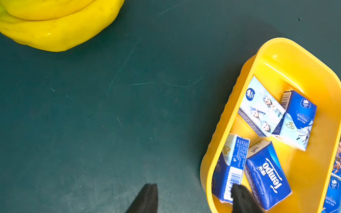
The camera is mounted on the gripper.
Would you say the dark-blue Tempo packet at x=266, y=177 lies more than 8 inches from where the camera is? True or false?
True
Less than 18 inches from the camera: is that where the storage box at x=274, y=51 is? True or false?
True
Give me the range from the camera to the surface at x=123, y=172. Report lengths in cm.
That's 26.9 centimeters.
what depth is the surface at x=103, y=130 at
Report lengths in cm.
Estimated at 26.8 centimeters.
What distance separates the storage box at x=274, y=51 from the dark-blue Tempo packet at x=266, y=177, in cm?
Around 17.4 centimeters.
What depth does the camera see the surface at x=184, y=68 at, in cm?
About 28.7 centimeters.
